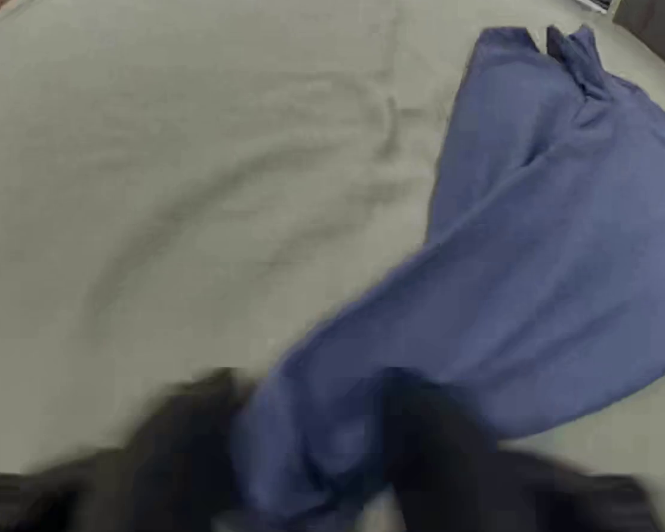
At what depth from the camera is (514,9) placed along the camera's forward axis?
0.433 m

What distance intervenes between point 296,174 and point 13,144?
0.704ft

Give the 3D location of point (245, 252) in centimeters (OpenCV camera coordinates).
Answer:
(-3.7, -0.6, 14.2)

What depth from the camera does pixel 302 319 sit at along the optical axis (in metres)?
0.133

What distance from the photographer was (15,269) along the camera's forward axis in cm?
12.3

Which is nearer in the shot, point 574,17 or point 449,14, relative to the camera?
point 449,14

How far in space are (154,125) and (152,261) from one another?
9.8cm

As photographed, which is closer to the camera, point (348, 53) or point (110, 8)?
point (348, 53)

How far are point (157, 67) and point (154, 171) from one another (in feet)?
0.407

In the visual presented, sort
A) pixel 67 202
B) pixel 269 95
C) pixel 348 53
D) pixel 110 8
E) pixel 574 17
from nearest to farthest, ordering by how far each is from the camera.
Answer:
pixel 67 202, pixel 269 95, pixel 348 53, pixel 110 8, pixel 574 17

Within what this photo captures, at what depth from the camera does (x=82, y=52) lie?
226 millimetres

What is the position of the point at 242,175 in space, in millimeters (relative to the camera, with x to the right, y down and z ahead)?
(-45, -45, 161)

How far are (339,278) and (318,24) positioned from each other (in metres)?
0.265

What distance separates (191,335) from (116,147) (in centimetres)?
12.7

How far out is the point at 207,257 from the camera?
5.45 inches

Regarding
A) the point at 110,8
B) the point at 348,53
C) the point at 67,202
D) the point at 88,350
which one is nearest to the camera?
the point at 88,350

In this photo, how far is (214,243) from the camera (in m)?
0.142

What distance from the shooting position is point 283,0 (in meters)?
0.299

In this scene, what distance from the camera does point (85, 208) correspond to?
0.468ft

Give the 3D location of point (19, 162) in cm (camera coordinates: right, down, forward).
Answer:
(-20.7, -6.2, 15.2)

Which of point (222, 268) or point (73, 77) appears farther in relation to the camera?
point (73, 77)

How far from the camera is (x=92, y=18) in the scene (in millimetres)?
276

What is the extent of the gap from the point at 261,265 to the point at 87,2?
1.811ft
